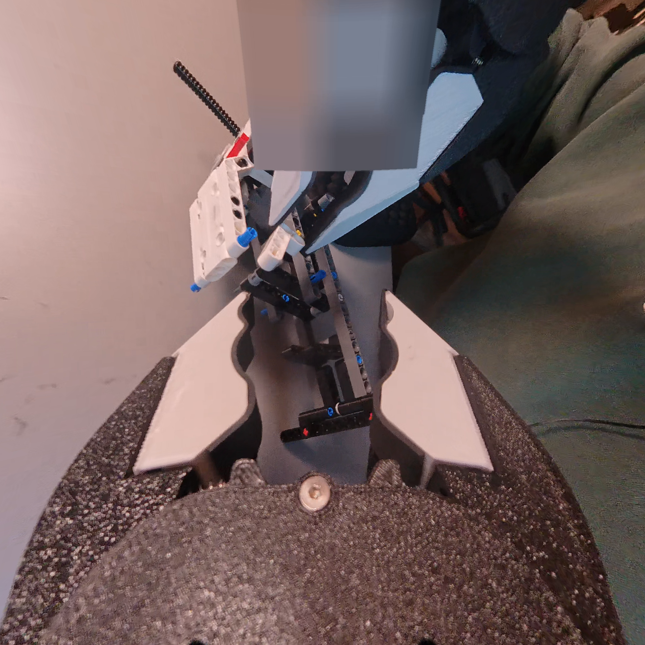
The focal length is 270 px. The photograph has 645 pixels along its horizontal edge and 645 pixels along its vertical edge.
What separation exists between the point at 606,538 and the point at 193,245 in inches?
10.29

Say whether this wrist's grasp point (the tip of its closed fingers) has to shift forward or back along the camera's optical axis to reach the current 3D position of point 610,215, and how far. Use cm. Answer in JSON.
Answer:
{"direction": "forward", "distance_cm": 2.7}

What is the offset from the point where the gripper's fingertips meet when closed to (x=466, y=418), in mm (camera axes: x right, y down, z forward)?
(38, 40, -81)

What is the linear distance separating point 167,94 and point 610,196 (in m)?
0.328

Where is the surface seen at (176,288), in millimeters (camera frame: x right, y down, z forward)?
(-92, -22, 171)

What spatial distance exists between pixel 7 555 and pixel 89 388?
2.58 inches

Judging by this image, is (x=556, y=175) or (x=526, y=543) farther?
(x=556, y=175)

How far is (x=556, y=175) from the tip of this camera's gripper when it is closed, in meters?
0.231

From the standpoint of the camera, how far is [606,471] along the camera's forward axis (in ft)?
0.473

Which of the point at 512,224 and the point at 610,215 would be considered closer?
the point at 610,215

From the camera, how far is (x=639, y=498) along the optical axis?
13.4 centimetres

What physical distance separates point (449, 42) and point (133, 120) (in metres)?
0.197

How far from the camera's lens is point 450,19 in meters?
0.109

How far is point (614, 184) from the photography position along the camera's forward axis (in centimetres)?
18.9

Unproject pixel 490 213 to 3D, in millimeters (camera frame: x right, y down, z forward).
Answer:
(849, -553, 1369)

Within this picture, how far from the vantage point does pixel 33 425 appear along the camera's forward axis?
0.119 meters

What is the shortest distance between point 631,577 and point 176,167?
35.2 cm

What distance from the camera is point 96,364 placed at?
138mm

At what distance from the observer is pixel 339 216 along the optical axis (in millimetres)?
125

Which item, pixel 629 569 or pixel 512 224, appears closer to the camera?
pixel 629 569

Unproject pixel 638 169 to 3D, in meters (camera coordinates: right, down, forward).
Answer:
(0.214, -0.103, 0.183)

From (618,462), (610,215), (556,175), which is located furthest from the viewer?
(556,175)

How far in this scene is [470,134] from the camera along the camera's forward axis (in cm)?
12.4

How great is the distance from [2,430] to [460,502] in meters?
0.173

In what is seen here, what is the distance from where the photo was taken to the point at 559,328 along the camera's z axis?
0.573ft

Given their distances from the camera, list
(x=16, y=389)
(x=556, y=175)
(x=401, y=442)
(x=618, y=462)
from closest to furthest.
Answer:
1. (x=401, y=442)
2. (x=16, y=389)
3. (x=618, y=462)
4. (x=556, y=175)

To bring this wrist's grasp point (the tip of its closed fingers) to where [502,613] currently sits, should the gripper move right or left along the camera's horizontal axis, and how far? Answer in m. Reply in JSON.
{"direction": "right", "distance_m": 0.026}
